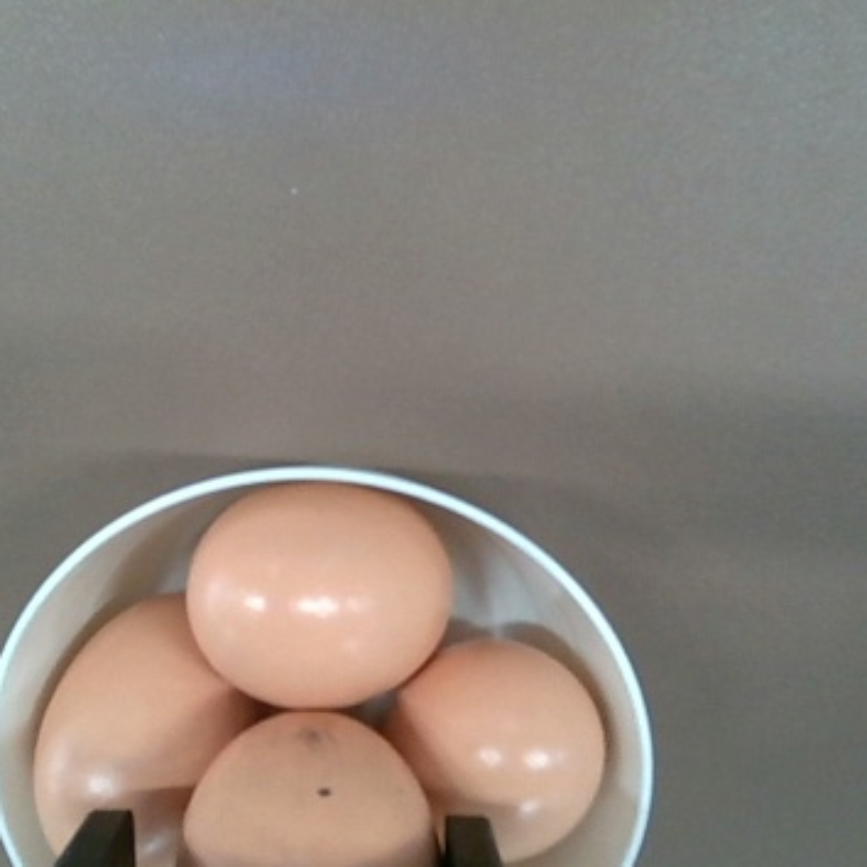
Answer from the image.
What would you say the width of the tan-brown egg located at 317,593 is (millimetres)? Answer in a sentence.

The estimated width of the tan-brown egg located at 317,593 is 46 mm.

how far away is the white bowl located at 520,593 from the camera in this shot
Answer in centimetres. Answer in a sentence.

The white bowl located at 520,593 lies at roughly 17.8 cm from the camera.

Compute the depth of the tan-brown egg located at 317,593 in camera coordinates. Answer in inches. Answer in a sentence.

In camera coordinates, the tan-brown egg located at 317,593 has a depth of 6.2 in.

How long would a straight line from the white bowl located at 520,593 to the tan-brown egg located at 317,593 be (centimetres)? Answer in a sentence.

The direct distance between the white bowl located at 520,593 and the tan-brown egg located at 317,593 works out to 4.3 cm.

